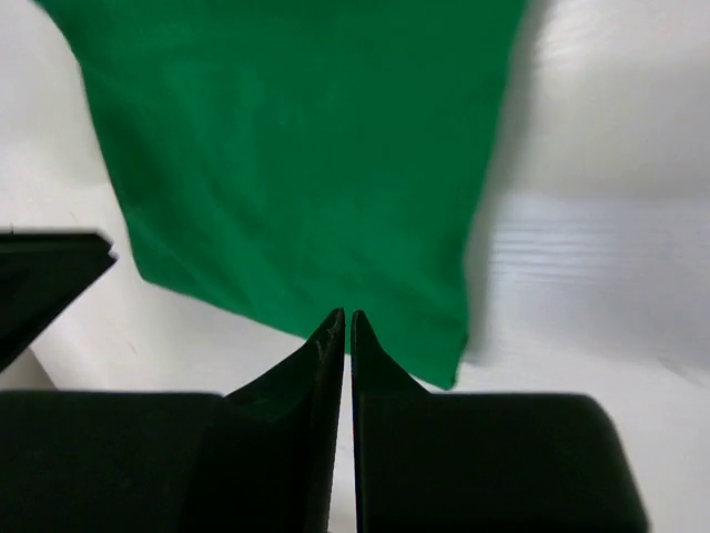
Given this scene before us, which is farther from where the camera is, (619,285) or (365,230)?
(365,230)

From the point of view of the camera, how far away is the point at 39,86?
28.5 cm

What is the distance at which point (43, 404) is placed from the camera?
34mm

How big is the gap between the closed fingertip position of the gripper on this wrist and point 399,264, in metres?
0.060

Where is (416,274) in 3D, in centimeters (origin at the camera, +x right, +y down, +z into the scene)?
(2.3, 0.5, 19.9)

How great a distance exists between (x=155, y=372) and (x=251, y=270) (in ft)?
0.733

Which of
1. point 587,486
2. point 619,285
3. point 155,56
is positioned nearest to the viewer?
point 587,486

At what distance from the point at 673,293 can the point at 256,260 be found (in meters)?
0.201

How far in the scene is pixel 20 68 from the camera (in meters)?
0.286

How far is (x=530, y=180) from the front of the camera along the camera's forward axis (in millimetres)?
158

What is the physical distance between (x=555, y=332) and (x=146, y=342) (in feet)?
1.147

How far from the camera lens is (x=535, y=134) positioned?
15.0cm

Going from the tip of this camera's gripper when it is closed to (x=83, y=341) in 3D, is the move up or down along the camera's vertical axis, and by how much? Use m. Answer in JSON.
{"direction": "down", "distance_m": 0.067}

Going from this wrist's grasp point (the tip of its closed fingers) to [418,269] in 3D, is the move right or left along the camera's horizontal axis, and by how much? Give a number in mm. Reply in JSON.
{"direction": "right", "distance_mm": 30}

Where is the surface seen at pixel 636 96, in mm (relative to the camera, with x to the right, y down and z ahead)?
(82, -51, 131)

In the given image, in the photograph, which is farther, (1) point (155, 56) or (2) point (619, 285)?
(1) point (155, 56)

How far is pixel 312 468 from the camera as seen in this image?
6.1 centimetres

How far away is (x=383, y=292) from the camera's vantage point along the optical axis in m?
0.217

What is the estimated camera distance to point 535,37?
0.448 feet

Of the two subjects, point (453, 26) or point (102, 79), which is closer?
point (453, 26)

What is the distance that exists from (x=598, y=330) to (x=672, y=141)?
76 millimetres

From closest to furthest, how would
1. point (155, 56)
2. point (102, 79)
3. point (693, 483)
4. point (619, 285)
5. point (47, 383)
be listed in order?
point (619, 285), point (693, 483), point (155, 56), point (102, 79), point (47, 383)

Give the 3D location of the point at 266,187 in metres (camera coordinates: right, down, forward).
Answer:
(-0.050, -0.039, 0.223)

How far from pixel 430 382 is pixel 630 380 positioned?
3.61 inches

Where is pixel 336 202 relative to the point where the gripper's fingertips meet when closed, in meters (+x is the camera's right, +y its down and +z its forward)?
(-0.007, -0.048, 0.056)

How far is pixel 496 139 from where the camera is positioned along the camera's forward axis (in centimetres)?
15.7

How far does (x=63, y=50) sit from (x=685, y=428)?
0.371 m
